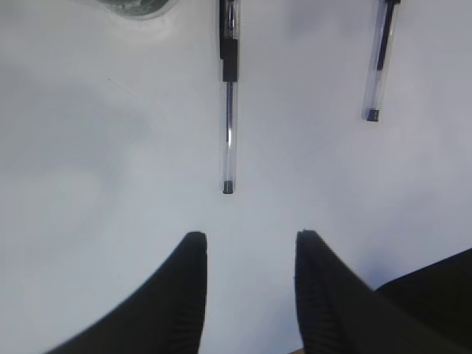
Operator: What's the depth to the pen at <387, 34>?
Robot: roughly 27.9 centimeters
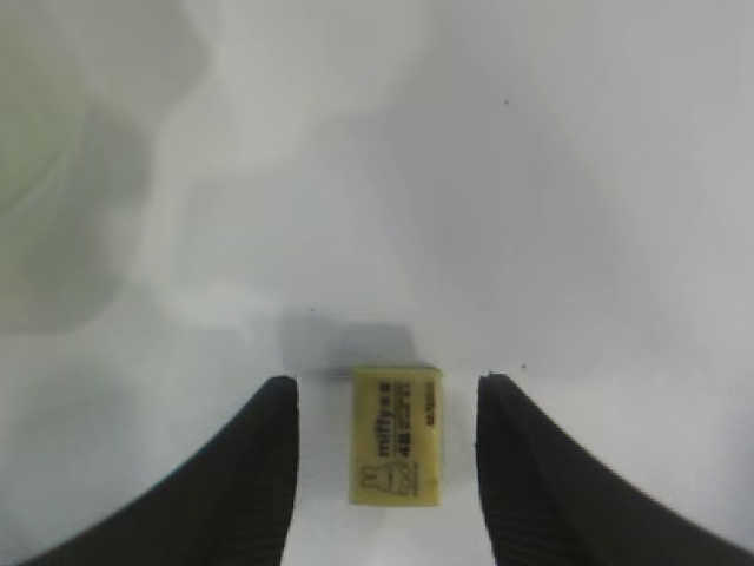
Operator: What's the depth to the yellow eraser?
Robot: roughly 13.7 centimeters
